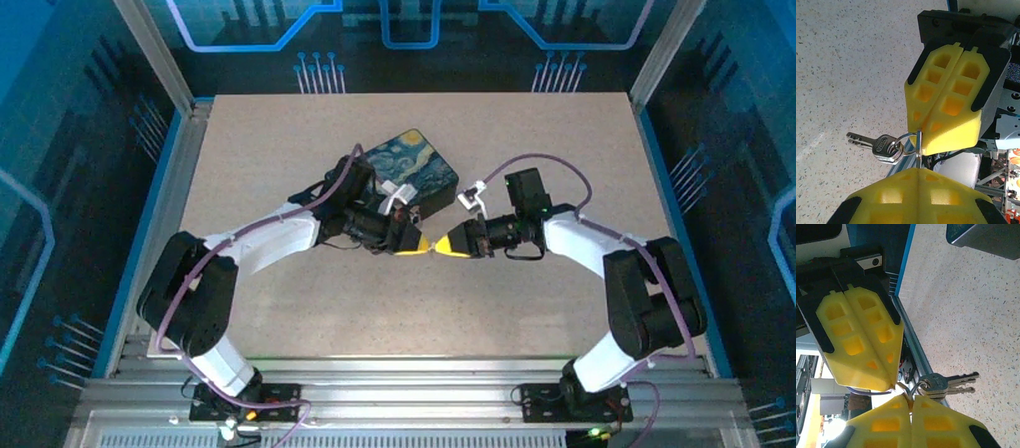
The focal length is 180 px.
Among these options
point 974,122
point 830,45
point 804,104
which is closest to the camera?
point 974,122

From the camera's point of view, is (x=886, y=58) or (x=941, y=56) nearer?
(x=941, y=56)

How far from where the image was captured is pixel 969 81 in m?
0.098

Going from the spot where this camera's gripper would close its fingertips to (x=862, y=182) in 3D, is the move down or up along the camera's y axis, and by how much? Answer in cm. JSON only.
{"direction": "down", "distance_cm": 6.6}

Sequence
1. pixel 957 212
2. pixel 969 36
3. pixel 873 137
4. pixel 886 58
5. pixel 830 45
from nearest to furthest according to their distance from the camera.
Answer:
pixel 957 212, pixel 969 36, pixel 830 45, pixel 873 137, pixel 886 58

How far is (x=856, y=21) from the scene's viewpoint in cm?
24.4

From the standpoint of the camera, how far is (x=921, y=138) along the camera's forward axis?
99 mm

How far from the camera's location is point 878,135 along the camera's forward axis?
286 mm

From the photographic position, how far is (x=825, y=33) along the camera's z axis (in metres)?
0.207

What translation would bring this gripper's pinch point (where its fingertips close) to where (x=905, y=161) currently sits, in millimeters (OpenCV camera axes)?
(-10, 62, 262)

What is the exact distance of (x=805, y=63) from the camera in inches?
7.46

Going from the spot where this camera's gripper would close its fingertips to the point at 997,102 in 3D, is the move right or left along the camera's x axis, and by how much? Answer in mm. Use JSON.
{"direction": "right", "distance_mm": 51}

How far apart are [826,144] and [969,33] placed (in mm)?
186

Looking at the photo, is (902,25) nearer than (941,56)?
No

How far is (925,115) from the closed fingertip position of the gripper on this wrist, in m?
0.033

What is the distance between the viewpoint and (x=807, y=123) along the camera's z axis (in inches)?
7.56

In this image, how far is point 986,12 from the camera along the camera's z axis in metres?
0.124

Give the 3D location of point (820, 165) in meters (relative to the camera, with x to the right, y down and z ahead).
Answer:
(-0.098, 0.060, 0.206)

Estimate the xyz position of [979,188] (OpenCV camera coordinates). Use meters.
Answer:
(1.314, 1.389, 3.239)

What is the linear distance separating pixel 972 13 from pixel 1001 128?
0.297m

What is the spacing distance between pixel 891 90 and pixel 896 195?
251 millimetres

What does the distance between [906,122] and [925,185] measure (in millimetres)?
282

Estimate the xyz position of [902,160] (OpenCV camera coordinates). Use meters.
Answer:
(-0.010, 0.093, 0.348)

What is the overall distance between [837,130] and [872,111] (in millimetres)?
63

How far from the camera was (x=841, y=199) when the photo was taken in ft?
0.755

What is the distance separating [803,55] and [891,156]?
153 mm

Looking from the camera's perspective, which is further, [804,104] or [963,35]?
[804,104]
